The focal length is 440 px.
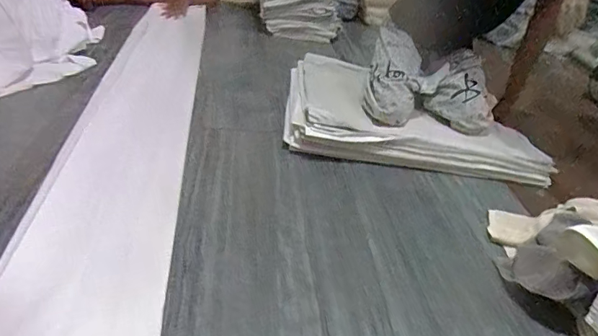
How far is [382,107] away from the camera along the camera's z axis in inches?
53.57

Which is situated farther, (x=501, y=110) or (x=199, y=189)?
(x=501, y=110)

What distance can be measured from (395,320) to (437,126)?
805mm

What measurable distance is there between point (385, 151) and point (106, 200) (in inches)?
29.67

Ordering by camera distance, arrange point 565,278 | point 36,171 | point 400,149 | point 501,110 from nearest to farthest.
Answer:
point 565,278, point 36,171, point 400,149, point 501,110

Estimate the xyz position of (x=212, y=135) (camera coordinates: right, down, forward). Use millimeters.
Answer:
(-241, -91, 1218)

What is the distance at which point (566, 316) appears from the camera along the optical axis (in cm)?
82.5

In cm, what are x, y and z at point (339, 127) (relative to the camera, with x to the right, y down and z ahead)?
(11.7, -11.4, 125.6)

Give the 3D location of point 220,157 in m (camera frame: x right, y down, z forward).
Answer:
(-0.207, -0.028, 1.159)

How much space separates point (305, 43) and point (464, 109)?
1015mm

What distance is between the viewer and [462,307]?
83.8 cm

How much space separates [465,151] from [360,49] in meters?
1.420

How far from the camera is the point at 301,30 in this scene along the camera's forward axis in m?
2.179

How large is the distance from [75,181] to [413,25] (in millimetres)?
1167

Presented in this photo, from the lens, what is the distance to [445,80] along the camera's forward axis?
4.927 ft

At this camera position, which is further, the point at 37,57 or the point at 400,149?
the point at 37,57

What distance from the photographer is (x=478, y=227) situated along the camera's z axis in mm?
1090

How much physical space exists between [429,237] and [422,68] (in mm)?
711

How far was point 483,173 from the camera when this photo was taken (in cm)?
129.4

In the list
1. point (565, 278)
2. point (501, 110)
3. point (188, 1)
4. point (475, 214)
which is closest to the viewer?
point (565, 278)

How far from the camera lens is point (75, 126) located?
1.182m

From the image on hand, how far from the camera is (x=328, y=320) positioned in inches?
30.75
